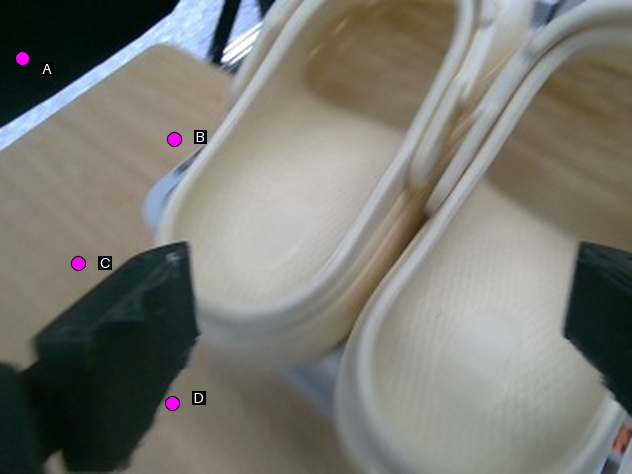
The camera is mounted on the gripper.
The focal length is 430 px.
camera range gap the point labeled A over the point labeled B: 47.7 centimeters.
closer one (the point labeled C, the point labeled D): The point labeled D.
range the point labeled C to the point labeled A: 79.1 centimeters.
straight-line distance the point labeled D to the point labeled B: 27.6 centimeters.
